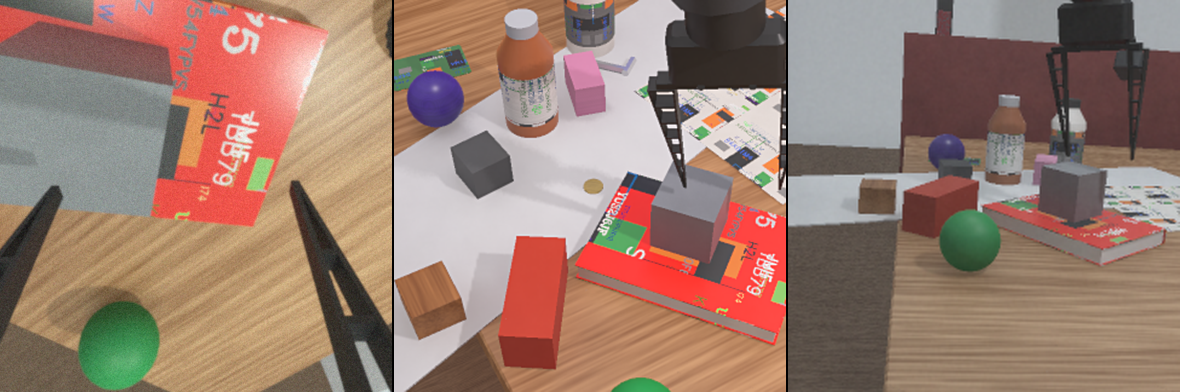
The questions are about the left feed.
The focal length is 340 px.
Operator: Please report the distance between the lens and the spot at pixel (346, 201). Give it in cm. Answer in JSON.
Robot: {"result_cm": 23.7}
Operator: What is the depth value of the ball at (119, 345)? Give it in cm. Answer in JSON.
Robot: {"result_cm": 23.2}
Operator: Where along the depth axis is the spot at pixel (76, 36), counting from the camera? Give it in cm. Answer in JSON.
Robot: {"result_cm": 12.8}
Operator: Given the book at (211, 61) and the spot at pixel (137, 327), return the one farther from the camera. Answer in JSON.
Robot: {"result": "spot at pixel (137, 327)"}
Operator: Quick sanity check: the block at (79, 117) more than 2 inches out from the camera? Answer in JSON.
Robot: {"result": true}
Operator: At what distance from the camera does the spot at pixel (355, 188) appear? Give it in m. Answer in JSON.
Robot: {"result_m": 0.231}
